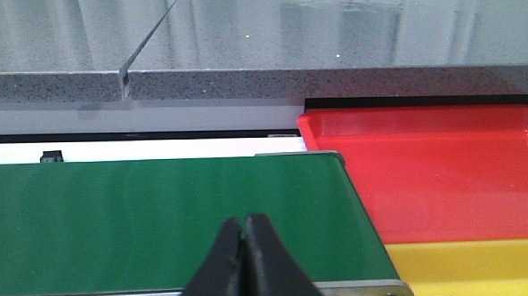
What's the sideways correction so the jaws line up with the red tray at [437, 172] (mm)? Format: JSON Positive means left.
Answer:
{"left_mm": -211}
In tool terms, how much left/right and up/down until the tool tip points at the yellow tray at [469, 285] (mm)? Format: JSON Count left and up as positive.
Answer:
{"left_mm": -170, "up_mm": -158}
Estimate how much forward motion is left before the fingertips draw even with the yellow tray at [469, 285]. I need it in mm. Format: JSON
Answer:
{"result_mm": 177}
Given the gripper's current pointing direction, how far ahead of the fingertips is the red tray at [437, 172] (mm)? Format: JSON
Answer:
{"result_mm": 342}
